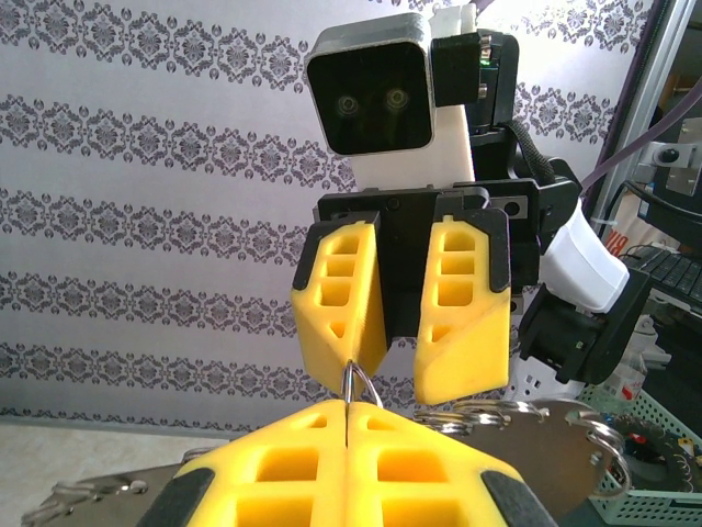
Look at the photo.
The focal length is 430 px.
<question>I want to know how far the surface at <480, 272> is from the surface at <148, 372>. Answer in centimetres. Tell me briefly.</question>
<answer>Looks like 77.0 centimetres.</answer>
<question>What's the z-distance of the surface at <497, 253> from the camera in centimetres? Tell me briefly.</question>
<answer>It's 13.9 centimetres away.</answer>
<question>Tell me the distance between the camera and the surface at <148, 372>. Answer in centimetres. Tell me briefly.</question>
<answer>Approximately 77.0 centimetres.</answer>
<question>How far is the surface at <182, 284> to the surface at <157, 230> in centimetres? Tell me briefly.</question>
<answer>9.9 centimetres or so.</answer>
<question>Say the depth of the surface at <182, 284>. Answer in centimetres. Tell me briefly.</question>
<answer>71.7 centimetres, roughly.</answer>
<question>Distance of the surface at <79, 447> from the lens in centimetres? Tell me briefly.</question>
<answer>Somewhere near 67.8 centimetres.</answer>
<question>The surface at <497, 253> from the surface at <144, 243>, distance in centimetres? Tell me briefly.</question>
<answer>roughly 66.2 centimetres</answer>
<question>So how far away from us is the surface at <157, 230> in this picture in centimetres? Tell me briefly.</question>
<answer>It's about 68.2 centimetres away.</answer>
